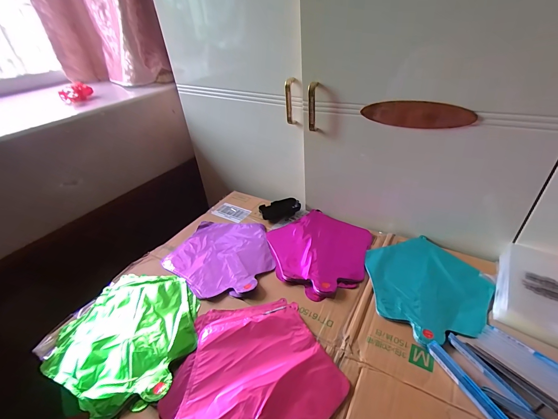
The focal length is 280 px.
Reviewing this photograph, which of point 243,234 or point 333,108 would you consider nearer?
point 333,108

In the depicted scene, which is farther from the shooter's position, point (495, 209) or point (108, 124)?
point (108, 124)

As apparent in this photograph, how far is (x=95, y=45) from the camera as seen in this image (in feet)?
4.632

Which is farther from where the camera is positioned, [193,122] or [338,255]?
[193,122]

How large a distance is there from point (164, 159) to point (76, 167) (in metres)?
0.367

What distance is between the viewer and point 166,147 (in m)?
1.183

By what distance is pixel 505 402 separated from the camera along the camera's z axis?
1.163 feet

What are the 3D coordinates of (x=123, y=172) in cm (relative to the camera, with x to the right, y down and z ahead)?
(-58.9, -14.0, 106.6)

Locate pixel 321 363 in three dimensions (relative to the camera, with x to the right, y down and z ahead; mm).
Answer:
(65, 236, 430)

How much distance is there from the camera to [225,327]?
1.617 feet

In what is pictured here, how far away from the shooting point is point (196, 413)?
38.9cm

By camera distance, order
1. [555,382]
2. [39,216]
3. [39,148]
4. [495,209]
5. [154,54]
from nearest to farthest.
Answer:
[555,382] < [495,209] < [39,148] < [39,216] < [154,54]

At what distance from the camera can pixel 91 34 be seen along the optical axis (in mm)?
1389

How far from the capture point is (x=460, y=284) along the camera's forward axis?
1.769ft

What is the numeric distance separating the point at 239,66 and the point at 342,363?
1.631m

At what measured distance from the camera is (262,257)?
0.628m

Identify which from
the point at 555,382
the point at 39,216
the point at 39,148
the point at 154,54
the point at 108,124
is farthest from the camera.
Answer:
the point at 154,54

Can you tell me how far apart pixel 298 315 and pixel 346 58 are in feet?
1.928

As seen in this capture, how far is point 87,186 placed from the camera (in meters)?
0.941

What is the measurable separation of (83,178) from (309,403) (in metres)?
0.939

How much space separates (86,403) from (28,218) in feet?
1.945

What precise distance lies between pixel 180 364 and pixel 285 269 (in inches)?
10.10

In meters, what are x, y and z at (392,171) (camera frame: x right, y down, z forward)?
(0.276, -0.093, 0.686)
